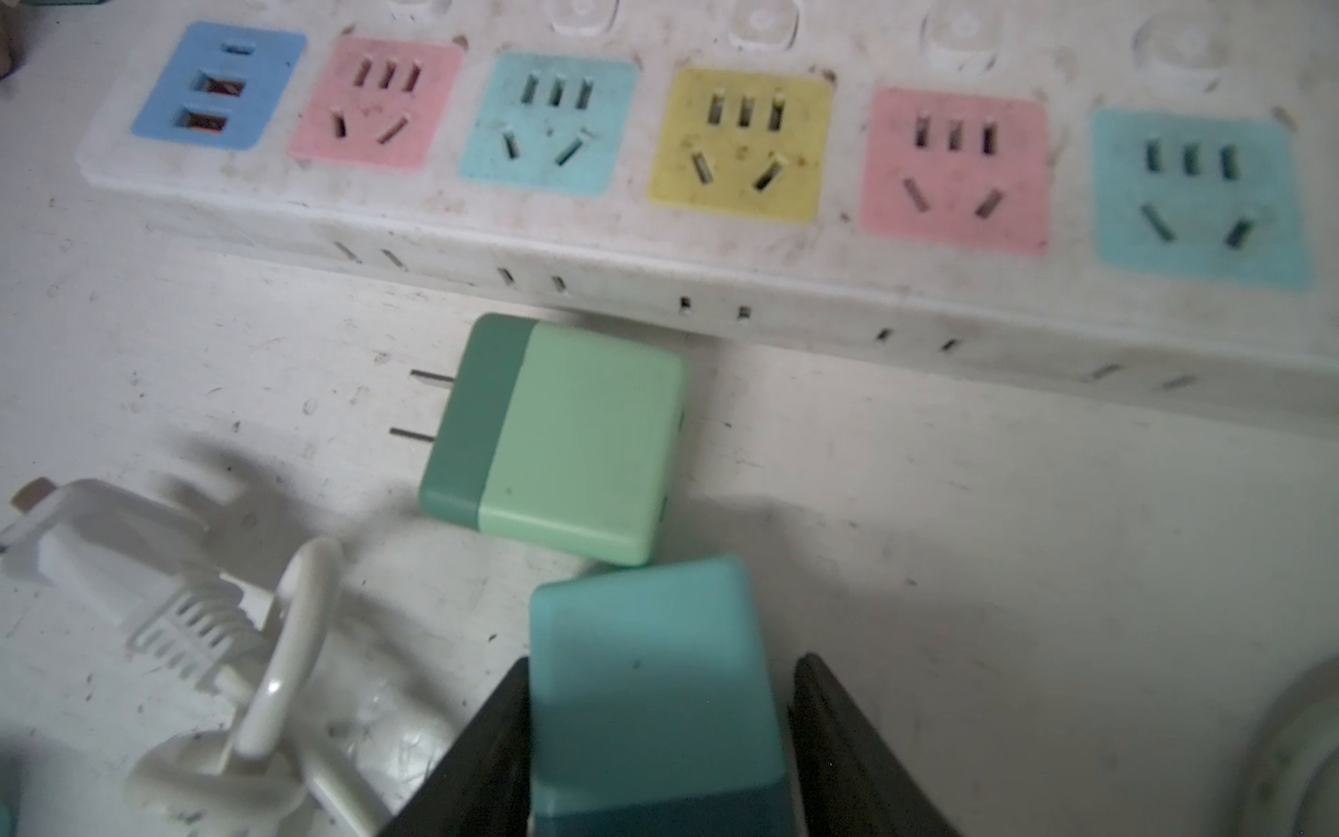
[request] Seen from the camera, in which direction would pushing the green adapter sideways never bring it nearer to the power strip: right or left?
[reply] left
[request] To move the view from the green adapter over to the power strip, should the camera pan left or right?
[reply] right
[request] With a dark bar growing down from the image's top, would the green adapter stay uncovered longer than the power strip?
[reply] yes
